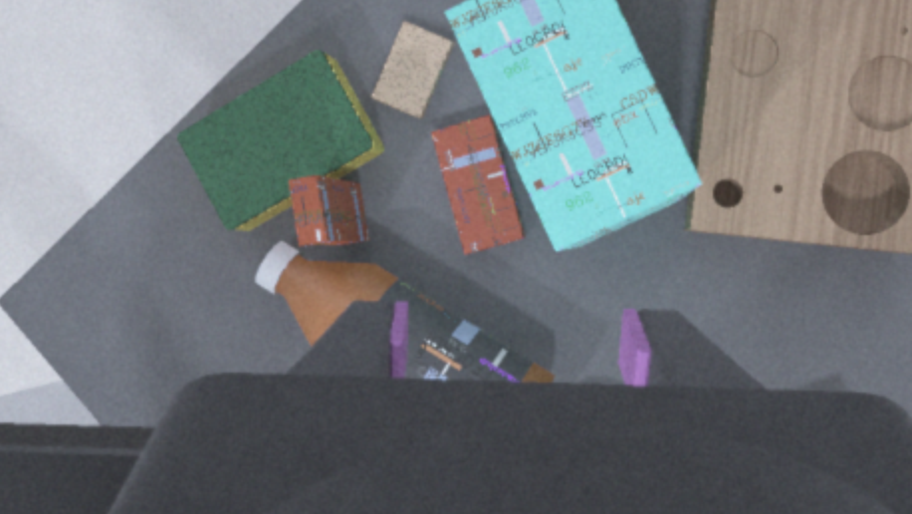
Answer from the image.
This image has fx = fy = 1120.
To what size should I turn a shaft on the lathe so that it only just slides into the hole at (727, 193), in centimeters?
1.6 cm

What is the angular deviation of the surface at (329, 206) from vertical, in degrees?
1 deg

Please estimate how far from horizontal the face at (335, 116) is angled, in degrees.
0 deg

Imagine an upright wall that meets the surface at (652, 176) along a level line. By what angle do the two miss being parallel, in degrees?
90 deg

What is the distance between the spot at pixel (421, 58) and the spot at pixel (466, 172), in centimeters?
7.6 cm

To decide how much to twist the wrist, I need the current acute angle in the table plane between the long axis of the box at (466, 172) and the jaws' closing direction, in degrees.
73 deg

